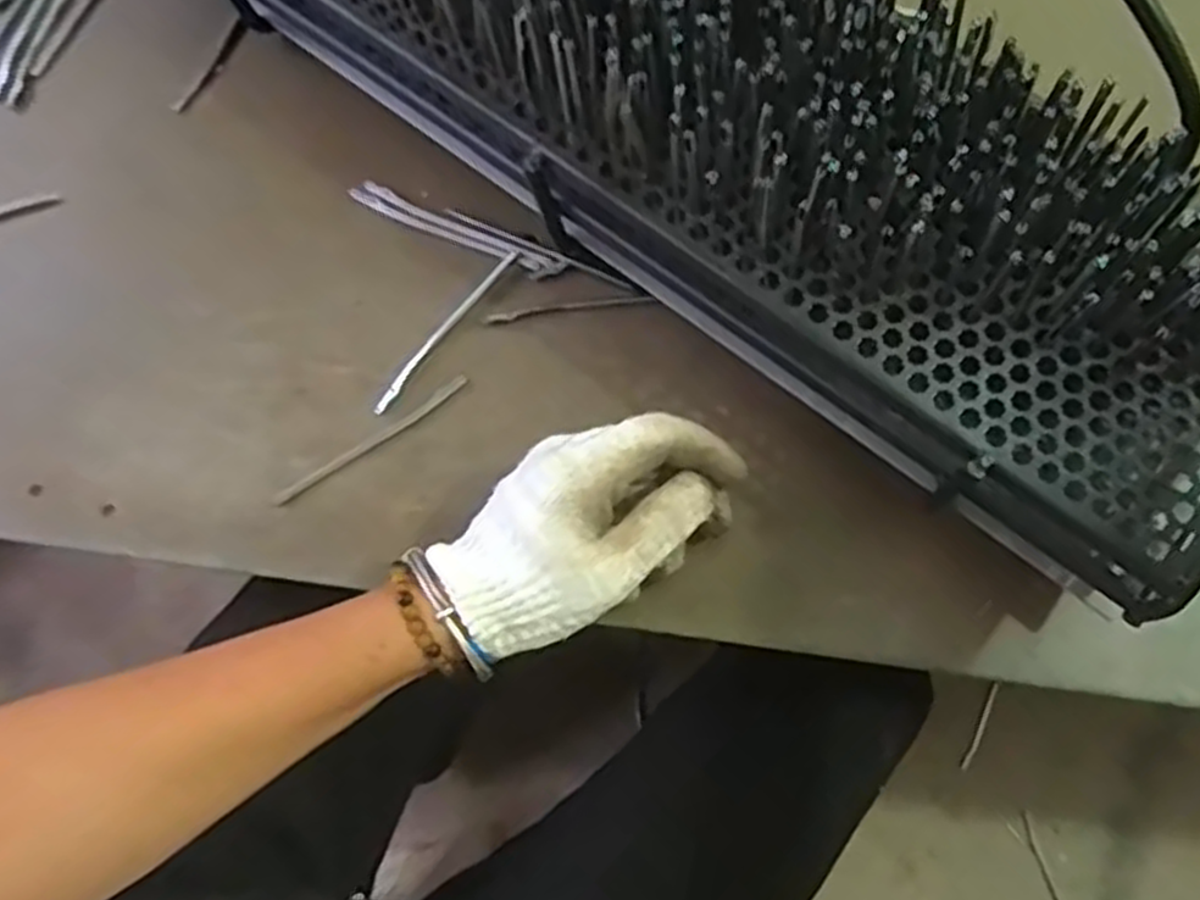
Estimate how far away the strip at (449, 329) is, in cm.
43.8
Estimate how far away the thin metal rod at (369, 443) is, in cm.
42.7
